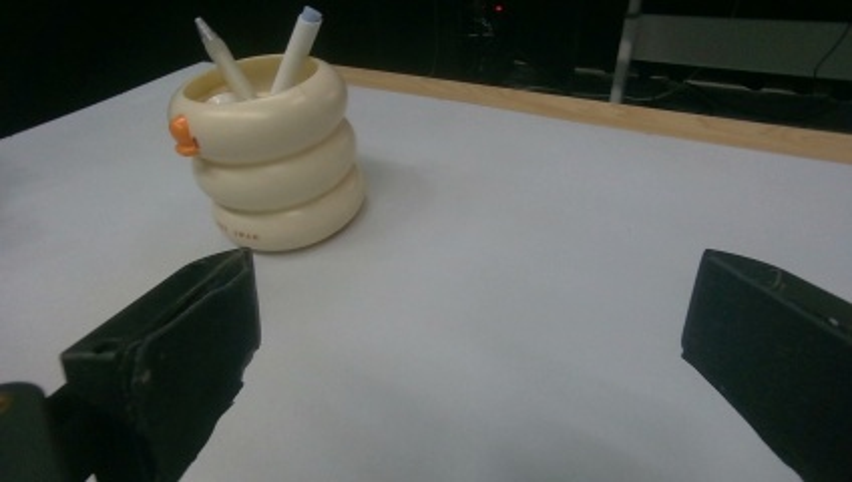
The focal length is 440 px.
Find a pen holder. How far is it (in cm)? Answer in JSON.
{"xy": [268, 145], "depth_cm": 23.1}
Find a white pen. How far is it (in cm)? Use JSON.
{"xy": [306, 29], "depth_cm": 25.8}
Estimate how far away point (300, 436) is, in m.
0.19
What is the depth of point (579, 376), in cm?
19.8
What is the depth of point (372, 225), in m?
0.30
